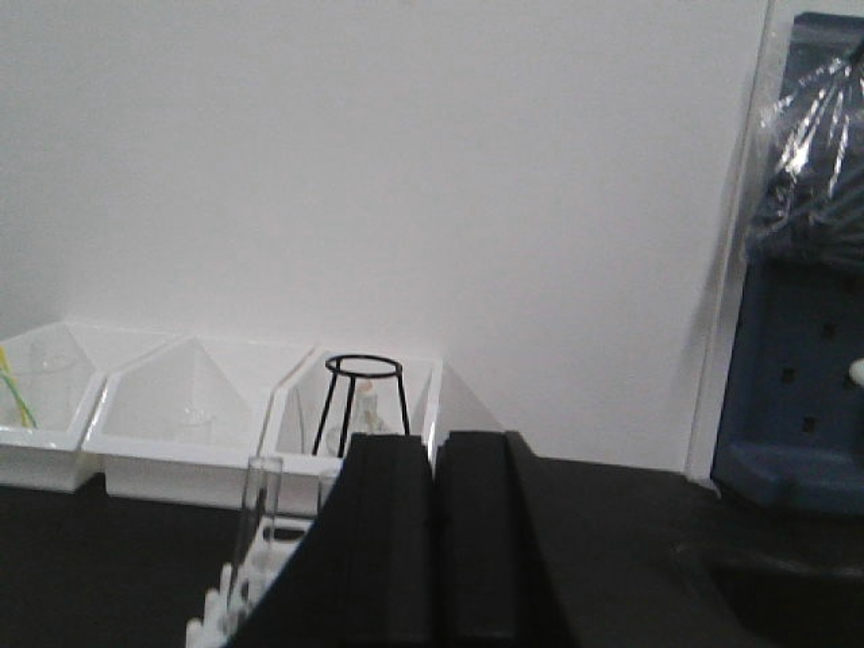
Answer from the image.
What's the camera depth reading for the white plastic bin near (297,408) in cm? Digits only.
68.3

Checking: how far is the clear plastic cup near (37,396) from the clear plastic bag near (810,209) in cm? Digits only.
80.2

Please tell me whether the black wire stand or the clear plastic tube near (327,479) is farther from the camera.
black wire stand

